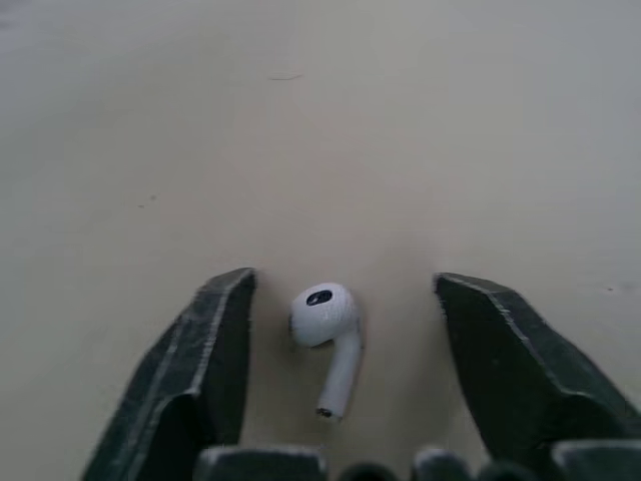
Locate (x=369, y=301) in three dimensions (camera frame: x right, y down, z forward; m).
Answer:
(0.012, 0.015, 0.098)

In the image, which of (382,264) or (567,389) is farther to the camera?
(382,264)

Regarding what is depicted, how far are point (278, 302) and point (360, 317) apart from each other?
2.1cm

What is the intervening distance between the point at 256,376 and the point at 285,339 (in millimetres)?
11

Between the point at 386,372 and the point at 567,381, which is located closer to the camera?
the point at 567,381

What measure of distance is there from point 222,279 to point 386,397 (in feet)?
0.15

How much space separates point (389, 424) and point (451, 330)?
2.7 cm

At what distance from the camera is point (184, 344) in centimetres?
6.6

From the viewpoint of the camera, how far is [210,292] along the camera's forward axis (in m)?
0.08

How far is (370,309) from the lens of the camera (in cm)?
9.8

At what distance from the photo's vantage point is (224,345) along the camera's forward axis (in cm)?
7.2

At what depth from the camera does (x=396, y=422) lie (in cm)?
8.9

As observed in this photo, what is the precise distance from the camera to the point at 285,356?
9.7 cm

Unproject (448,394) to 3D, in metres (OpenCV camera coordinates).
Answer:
(0.029, 0.035, 0.091)

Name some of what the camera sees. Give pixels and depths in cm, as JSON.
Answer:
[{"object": "earbud", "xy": [326, 321], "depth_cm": 9.5}]

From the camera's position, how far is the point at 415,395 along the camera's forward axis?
3.58 inches

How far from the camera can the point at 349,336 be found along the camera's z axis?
9.7cm
